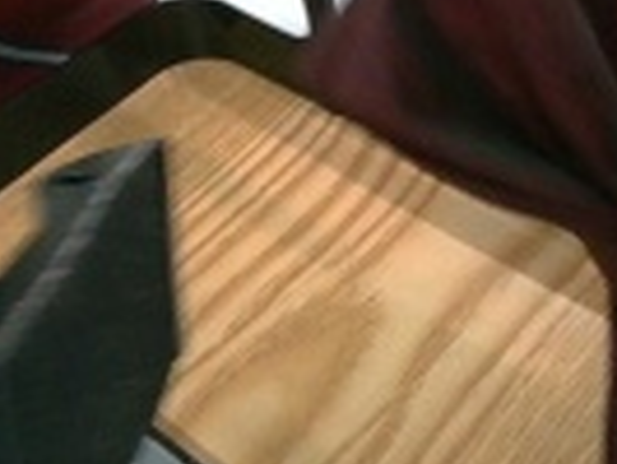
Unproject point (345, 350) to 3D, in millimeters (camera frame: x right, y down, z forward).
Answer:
(9, 25, 215)

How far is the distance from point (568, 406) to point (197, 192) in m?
0.11

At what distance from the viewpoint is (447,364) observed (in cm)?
20.8

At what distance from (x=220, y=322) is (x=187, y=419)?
24 millimetres

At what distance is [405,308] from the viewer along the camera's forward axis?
0.718 feet

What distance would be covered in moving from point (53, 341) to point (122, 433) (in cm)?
1.6

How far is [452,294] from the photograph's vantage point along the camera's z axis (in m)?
0.22

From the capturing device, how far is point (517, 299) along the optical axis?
0.705 ft

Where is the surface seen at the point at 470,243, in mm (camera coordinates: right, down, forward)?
(37, 2, 226)

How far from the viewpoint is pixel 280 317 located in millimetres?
224

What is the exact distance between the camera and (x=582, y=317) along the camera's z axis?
20.8 centimetres

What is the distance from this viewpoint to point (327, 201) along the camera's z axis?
24.3 centimetres

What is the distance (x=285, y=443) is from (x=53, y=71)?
0.12 metres

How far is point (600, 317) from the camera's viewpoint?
0.21m

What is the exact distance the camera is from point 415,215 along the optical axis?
0.771ft

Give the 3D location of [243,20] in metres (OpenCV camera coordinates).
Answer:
(-0.017, -0.056, 0.268)

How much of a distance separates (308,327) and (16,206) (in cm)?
8.7

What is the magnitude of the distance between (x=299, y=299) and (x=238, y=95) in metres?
0.07
